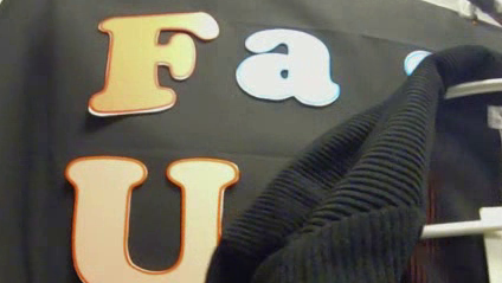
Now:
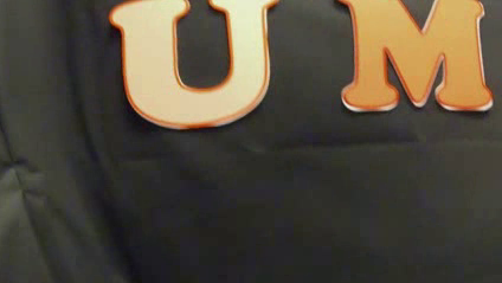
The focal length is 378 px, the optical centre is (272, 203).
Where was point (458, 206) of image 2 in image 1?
out of view
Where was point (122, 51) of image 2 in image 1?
[74, 212]
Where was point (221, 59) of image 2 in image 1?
[172, 241]
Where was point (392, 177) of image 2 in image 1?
out of view
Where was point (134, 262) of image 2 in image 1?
out of view
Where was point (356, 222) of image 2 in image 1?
out of view
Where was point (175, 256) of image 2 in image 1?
out of view
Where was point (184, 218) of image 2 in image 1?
out of view
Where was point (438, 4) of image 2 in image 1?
hidden
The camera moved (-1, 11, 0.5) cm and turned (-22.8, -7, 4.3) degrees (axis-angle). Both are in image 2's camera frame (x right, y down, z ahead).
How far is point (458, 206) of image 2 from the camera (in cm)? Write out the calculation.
In image 1: out of view, so can't triangulate
Estimated depth ~ 74.9 cm
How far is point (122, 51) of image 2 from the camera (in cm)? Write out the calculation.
In image 1: (74, 212)
Lens distortion: too large to triangulate
Estimated depth ~ 64.5 cm
